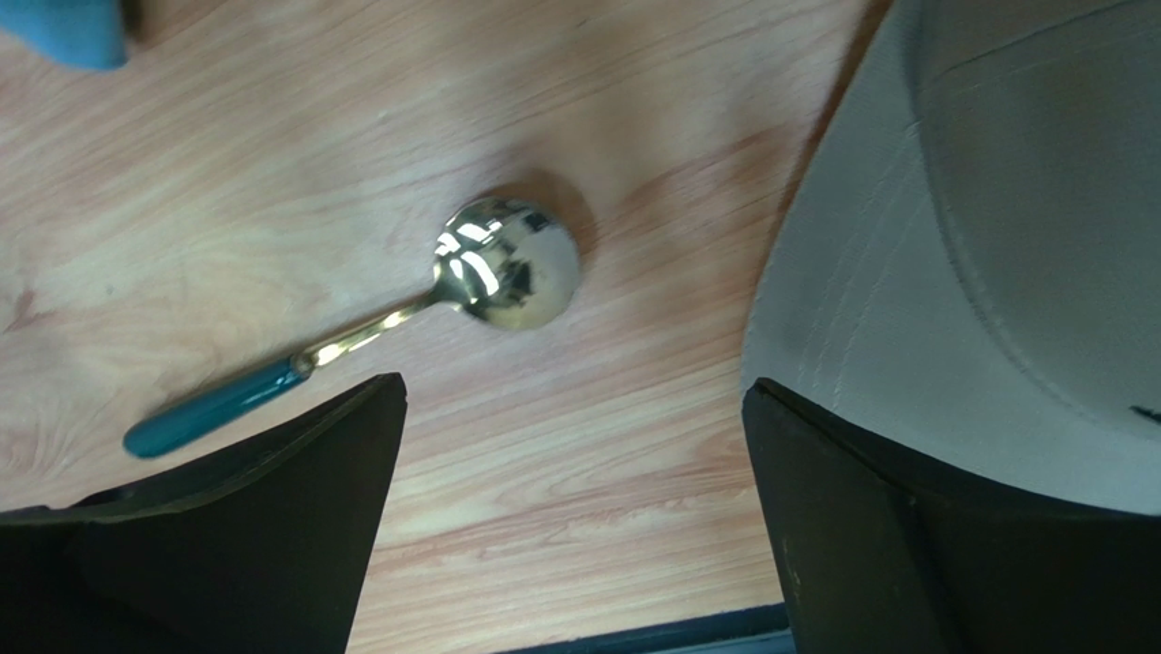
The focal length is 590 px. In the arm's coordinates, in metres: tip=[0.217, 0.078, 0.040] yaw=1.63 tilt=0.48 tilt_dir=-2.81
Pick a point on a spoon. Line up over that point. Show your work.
Spoon: pixel (506, 248)
Spot straight below the gripper: (587, 333)
Offset right in the picture: about -0.020 m
Offset up in the picture: about 0.031 m
Picture right, in the arm's axes = (cos(yaw), sin(yaw)) = (cos(1.63), sin(1.63)) = (-0.059, 0.998)
Picture up, in the arm's axes = (-sin(yaw), cos(yaw)) = (-0.998, -0.059)
Move = offset right * picture right + offset up * picture up = -0.020 * (-0.059, 0.998) + 0.031 * (-0.998, -0.059) = (-0.030, -0.022) m
Goal = tip + move = (0.217, 0.078) + (-0.030, -0.022) = (0.187, 0.056) m
Distance to move = sqrt((-0.030)^2 + (-0.022)^2) = 0.037 m
Lined up already (within 0.02 m)? 0.037 >= 0.02, so no
